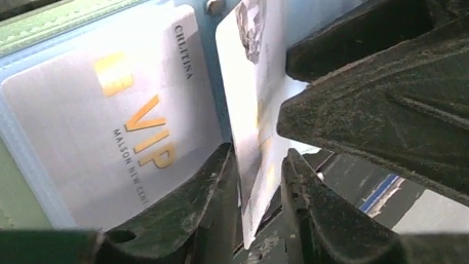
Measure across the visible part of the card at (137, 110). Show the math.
Physical size: about 6.1 cm
Edge pixels: (14, 158), (210, 83)
Size in pixels = sqrt((210 - 14)^2 + (158 - 83)^2) = 210 px
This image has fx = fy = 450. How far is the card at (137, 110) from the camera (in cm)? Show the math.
Depth = focal length * physical size / size in pixels = 450 * 6.1 / 210 = 13.1 cm
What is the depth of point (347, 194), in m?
0.27
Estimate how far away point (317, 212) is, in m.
0.09
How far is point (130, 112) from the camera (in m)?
0.13
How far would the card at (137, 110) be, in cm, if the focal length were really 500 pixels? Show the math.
Depth = focal length * physical size / size in pixels = 500 * 6.1 / 210 = 14.5 cm
